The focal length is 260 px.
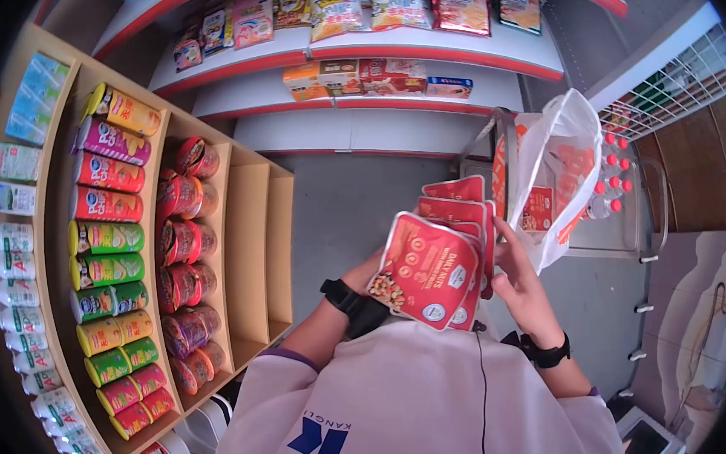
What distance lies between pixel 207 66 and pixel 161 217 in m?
0.48

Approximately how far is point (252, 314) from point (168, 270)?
20.74 inches

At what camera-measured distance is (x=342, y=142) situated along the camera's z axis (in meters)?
1.23

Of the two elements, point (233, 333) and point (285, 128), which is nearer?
point (233, 333)

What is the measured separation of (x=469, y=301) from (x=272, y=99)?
0.91m

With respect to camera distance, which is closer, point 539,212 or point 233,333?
point 539,212

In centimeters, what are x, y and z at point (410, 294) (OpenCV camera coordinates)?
(5.8, 8.3, 31.0)

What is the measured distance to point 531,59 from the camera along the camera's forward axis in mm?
473

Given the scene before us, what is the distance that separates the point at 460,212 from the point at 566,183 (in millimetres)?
550

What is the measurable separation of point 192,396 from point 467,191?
0.93 m

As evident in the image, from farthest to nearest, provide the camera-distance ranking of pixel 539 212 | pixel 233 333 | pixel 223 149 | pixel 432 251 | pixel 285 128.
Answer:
pixel 285 128
pixel 233 333
pixel 223 149
pixel 539 212
pixel 432 251

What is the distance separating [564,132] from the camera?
452 mm

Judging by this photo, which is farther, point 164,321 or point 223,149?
point 223,149

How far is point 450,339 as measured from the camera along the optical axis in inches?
11.82

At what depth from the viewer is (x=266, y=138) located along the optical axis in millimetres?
1316

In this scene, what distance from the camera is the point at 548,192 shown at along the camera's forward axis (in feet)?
1.96

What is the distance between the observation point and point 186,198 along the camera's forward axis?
24.12 inches

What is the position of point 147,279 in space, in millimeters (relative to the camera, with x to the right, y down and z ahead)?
(-517, 129, 457)

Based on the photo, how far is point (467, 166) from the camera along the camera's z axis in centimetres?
108.8

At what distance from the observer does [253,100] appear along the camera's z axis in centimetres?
86.0

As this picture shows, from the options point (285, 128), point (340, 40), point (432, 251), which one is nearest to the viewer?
point (432, 251)

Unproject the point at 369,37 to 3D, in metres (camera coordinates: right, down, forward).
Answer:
(0.011, -0.470, 0.527)

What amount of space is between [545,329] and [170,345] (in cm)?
90.2
